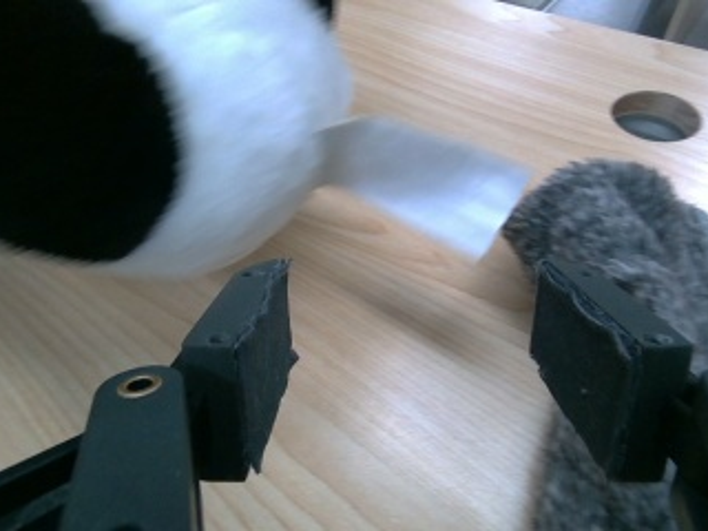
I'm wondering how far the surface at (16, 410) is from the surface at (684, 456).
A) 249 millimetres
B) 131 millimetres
A) 249 millimetres
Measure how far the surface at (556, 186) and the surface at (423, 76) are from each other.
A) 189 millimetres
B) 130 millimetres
A) 189 millimetres
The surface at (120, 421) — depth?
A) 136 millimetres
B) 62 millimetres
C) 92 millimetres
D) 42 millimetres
B) 62 millimetres
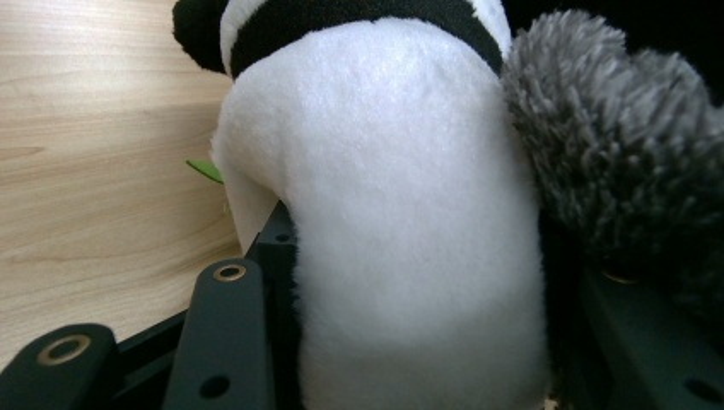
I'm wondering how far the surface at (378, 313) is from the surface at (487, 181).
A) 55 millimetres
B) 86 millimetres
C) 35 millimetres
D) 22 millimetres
C) 35 millimetres
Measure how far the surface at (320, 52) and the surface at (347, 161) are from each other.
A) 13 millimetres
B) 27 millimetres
B) 27 millimetres
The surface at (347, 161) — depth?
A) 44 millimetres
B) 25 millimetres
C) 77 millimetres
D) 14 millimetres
C) 77 millimetres
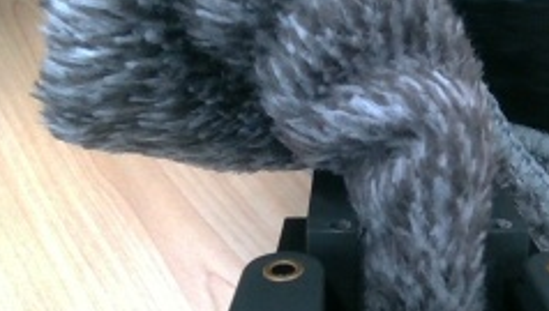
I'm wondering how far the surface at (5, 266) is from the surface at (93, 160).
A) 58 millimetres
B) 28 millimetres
A) 58 millimetres
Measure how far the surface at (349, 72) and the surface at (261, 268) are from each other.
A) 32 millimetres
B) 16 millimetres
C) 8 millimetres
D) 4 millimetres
A) 32 millimetres
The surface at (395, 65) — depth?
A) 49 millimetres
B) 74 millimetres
B) 74 millimetres
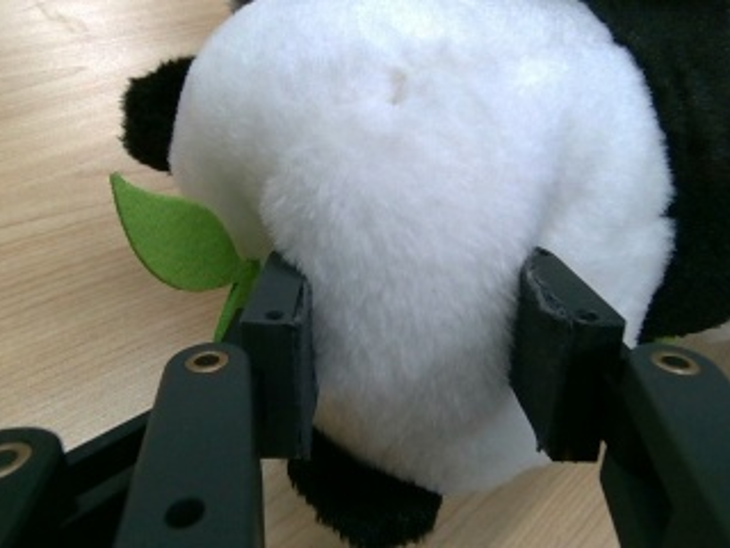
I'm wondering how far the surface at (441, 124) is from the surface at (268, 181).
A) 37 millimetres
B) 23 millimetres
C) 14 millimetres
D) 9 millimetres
A) 37 millimetres
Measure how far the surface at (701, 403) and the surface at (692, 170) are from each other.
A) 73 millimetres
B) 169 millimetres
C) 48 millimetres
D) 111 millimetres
A) 73 millimetres
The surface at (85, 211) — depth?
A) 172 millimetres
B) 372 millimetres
A) 172 millimetres
